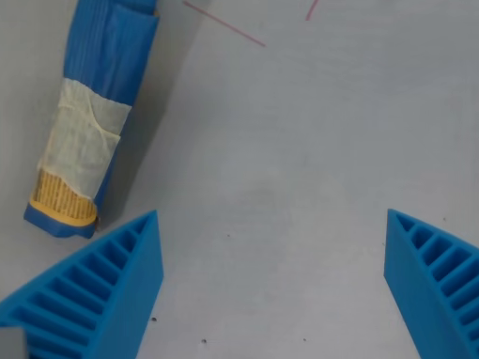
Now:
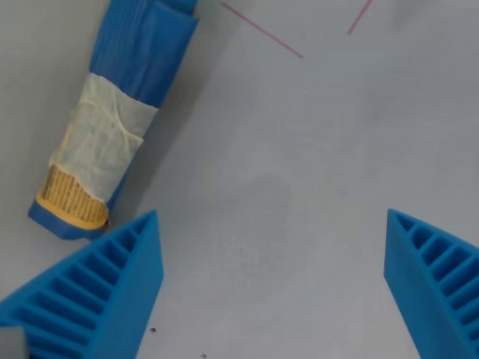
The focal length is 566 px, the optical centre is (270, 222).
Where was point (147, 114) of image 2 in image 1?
[121, 112]
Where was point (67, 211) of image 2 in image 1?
[57, 211]
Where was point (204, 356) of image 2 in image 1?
[204, 341]
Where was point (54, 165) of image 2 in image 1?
[41, 169]
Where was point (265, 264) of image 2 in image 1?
[252, 248]
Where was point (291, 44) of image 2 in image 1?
[253, 34]
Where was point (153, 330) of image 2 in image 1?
[154, 319]
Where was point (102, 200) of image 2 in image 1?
[89, 197]
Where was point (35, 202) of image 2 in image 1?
[28, 205]
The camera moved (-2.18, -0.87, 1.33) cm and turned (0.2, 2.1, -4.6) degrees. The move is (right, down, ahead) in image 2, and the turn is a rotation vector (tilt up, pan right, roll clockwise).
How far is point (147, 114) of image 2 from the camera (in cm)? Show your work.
Same point in image 1: (121, 112)
Lens distortion: small
Corrected for the turn = (121, 112) rotated by (-0.2, -2.1, 4.6) degrees = (108, 100)
Parallax in x = 108 - 147 = -39 px
Pixels from centre = 108 - 270 = -162 px
Depth = (focal length · move right - pixels from centre · move ahead) / parallax = (566 · (-2.18) - (-162) · 1.33) / (-39) = (-1233.88 - (-215.46)) / (-39) = -1018.42 / (-39) = 26.1 cm
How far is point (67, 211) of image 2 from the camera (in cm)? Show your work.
Same point in image 1: (57, 211)
Lens distortion: small
Corrected for the turn = (57, 211) rotated by (-0.2, -2.1, 4.6) degrees = (35, 195)
Parallax in x = 35 - 67 = -32 px
Pixels from centre = 35 - 270 = -235 px
Depth = (focal length · move right - pixels from centre · move ahead) / parallax = (566 · (-2.18) - (-235) · 1.33) / (-32) = (-1233.88 - (-312.55)) / (-32) = -921.33 / (-32) = 28.8 cm
